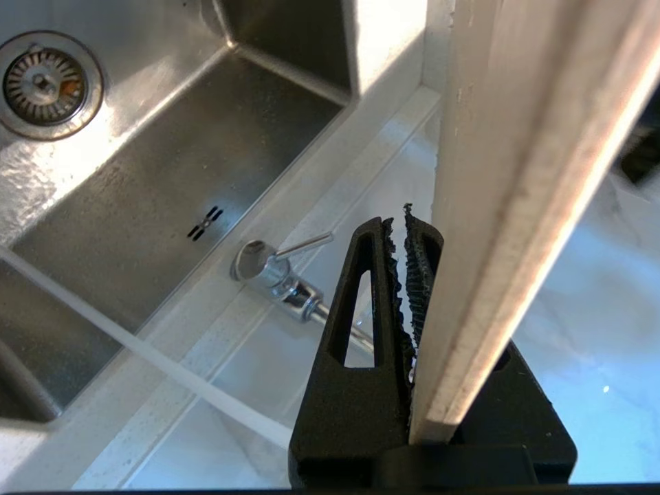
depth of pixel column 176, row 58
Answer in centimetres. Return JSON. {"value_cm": 60.9}
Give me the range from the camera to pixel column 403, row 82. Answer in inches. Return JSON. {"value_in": 28.5}
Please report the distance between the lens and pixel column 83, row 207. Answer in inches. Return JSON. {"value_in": 22.3}
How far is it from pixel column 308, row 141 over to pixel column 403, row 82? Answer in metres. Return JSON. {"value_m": 0.229}
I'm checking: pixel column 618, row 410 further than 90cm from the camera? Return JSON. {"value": false}
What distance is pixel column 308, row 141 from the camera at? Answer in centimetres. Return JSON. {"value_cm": 60.6}
